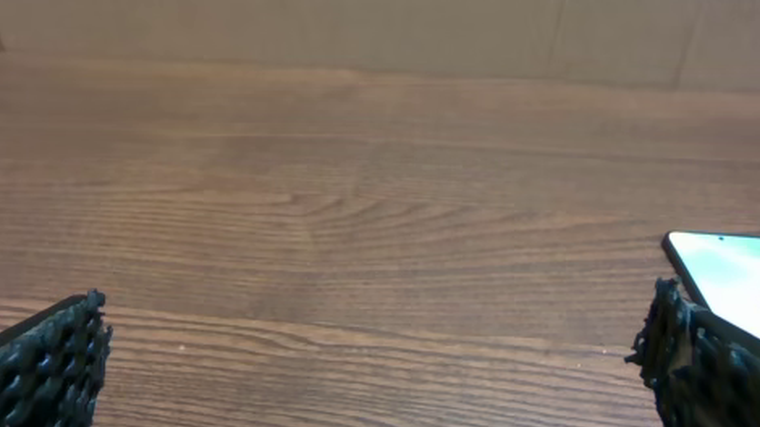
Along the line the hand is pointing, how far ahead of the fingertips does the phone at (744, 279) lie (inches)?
It's 7.3 in.

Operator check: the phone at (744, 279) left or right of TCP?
Should be right.

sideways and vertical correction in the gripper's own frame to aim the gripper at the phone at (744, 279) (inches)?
Move 9.5 in to the right and 5.9 in down.

